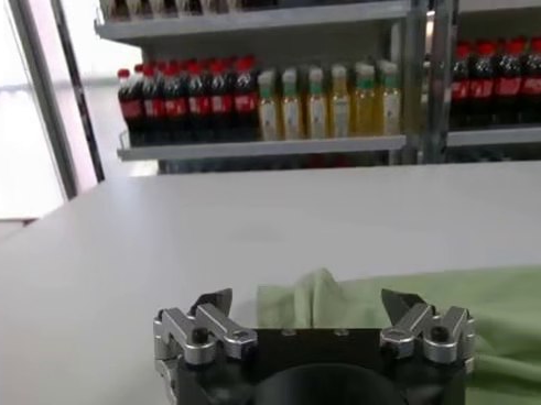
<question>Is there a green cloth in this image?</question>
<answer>yep</answer>
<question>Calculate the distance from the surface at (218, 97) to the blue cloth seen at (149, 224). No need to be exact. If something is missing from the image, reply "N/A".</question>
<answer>N/A</answer>
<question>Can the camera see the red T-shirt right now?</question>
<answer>nope</answer>
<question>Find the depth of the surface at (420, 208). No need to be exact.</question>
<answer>0.42 m</answer>
